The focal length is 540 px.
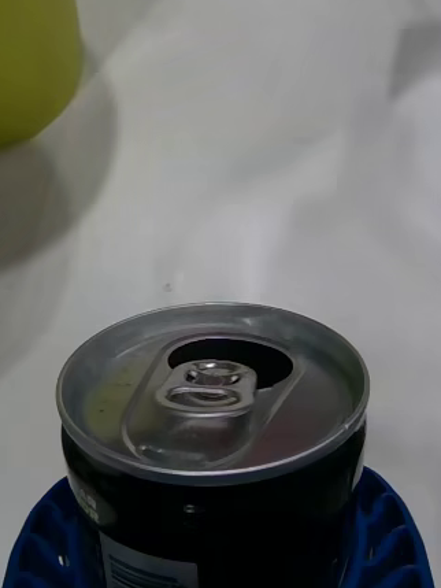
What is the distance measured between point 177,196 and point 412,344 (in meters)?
0.196

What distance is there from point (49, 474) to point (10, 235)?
6.46 inches

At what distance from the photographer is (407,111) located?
1.376ft

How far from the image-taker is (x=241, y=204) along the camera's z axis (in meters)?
0.391

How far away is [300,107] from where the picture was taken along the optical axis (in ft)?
1.361

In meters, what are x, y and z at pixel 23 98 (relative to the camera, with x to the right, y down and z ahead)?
(-0.128, -0.128, 0.351)

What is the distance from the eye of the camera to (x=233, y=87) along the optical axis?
41.6 centimetres

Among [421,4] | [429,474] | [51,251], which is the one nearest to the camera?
[429,474]

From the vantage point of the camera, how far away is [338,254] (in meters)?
0.386

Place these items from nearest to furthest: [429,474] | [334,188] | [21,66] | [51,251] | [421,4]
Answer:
[21,66], [429,474], [51,251], [334,188], [421,4]

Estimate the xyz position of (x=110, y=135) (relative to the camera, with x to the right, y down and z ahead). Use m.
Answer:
(-0.082, -0.118, 0.400)

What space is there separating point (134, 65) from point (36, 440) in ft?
0.934

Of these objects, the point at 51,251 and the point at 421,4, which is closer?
the point at 51,251

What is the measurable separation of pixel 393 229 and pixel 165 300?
0.573ft

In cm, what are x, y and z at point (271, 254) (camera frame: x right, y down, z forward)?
(3.7, -2.8, 38.3)

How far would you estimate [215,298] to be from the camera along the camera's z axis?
37.2 cm

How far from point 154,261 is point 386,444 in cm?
20.0

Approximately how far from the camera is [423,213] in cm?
39.8

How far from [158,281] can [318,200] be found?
0.433 ft

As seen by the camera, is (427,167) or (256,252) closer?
(256,252)

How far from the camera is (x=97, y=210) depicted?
15.12 inches

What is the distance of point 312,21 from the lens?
0.436 meters

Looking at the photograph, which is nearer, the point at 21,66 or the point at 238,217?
the point at 21,66
